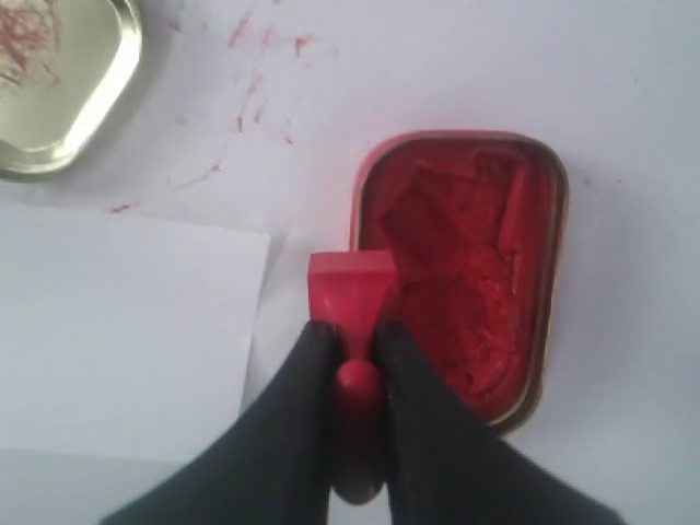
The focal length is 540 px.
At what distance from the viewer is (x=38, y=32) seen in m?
0.189

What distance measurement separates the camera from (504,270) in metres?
0.226

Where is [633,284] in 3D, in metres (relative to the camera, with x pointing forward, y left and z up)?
(0.248, -0.130, -0.021)

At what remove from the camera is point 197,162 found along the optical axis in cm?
20.7

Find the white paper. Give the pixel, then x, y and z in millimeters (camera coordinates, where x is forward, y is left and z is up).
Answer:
(120, 327), at (217, 91, -35)

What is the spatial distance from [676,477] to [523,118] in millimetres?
203

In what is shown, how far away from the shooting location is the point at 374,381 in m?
0.100

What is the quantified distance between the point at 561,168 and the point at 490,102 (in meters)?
0.039

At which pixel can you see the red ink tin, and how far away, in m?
[474,275], 0.226 m

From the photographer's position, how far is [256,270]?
22.0 centimetres

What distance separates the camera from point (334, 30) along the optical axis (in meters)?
0.204

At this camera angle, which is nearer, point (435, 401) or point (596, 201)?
point (435, 401)

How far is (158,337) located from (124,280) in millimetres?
27

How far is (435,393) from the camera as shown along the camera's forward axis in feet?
0.282

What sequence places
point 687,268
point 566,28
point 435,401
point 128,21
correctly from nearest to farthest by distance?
point 435,401, point 128,21, point 566,28, point 687,268

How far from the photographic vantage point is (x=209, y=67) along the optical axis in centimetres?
20.0

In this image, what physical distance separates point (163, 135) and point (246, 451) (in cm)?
15.8

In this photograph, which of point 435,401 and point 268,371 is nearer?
point 435,401

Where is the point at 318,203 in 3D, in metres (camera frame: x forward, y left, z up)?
(0.217, 0.012, 0.014)

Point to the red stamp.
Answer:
(350,288)

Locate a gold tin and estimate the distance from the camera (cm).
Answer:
(60, 76), 19.3 cm
